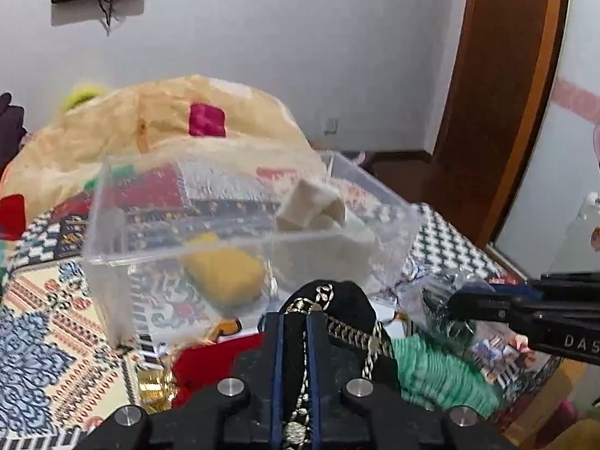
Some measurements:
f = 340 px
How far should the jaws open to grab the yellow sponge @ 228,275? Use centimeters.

4.7 centimeters

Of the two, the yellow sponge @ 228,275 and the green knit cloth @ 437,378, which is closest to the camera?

The green knit cloth

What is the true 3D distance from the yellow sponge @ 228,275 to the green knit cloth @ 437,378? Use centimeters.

14.6 centimeters

